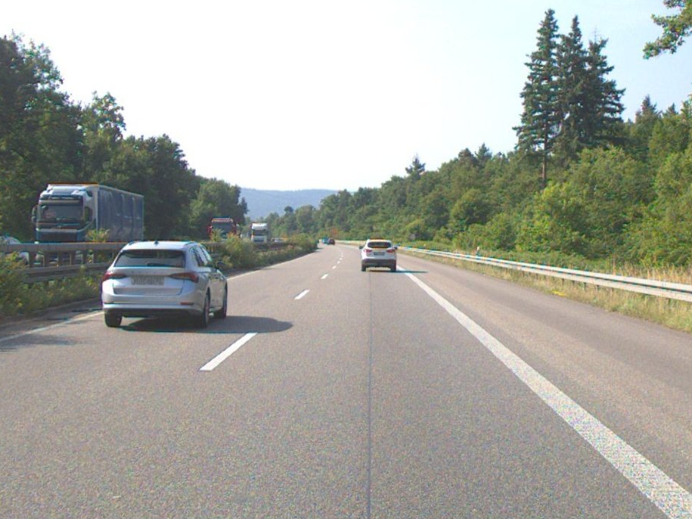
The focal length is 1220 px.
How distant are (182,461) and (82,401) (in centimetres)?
346

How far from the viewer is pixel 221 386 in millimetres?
13203

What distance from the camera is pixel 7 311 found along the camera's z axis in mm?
21871

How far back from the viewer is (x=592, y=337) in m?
20.1

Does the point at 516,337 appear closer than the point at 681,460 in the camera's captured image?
No

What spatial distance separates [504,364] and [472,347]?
8.59ft

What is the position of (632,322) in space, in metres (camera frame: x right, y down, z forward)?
(5.83, 1.23, 24.62)

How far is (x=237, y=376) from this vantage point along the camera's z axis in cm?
1420

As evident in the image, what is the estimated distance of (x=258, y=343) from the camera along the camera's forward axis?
18.6 m

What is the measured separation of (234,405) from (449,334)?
988 centimetres

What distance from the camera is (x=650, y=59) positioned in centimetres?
3718

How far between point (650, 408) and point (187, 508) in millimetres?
5981

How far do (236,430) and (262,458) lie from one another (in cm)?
140

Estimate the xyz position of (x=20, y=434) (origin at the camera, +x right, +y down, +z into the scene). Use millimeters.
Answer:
(-2586, 1324, 9874)

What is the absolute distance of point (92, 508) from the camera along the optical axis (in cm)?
722

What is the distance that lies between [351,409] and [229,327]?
11087 mm

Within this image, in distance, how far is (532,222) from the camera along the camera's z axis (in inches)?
2905

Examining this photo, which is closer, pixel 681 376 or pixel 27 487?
pixel 27 487

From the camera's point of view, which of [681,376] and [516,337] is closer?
[681,376]

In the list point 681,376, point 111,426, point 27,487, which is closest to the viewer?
point 27,487

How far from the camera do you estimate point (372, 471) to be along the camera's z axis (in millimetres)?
8458

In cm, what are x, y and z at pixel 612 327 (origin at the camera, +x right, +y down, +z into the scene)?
(515, 125, 2345)

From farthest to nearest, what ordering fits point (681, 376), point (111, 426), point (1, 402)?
point (681, 376) → point (1, 402) → point (111, 426)
